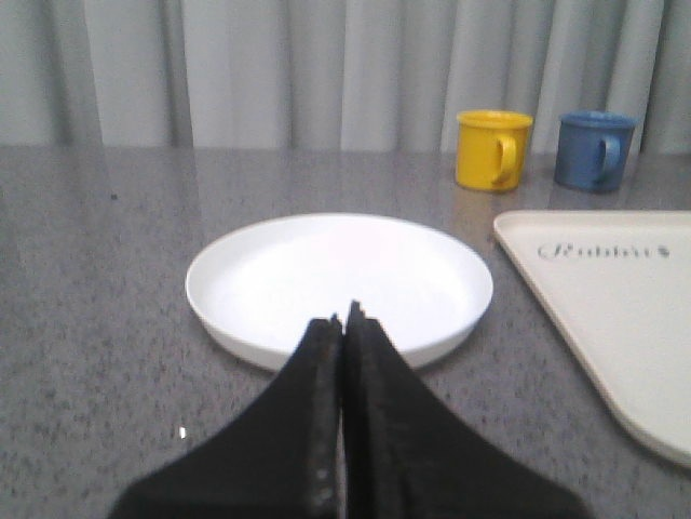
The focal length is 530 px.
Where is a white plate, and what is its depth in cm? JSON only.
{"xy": [274, 275], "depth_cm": 36.3}
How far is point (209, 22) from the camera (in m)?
0.665
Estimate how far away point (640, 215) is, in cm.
44.4
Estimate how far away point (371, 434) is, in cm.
7.7
